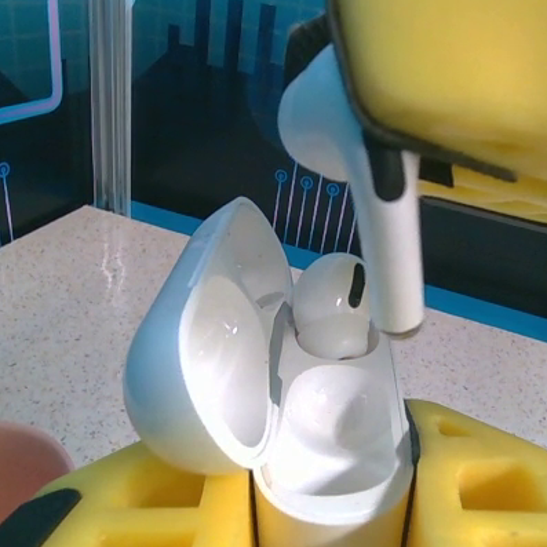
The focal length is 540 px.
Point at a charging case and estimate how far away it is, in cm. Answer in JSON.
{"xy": [225, 393], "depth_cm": 6.4}
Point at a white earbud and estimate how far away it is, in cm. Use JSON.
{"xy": [329, 299], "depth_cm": 9.1}
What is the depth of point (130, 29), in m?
0.698
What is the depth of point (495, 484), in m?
0.069
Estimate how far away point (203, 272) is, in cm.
7.4
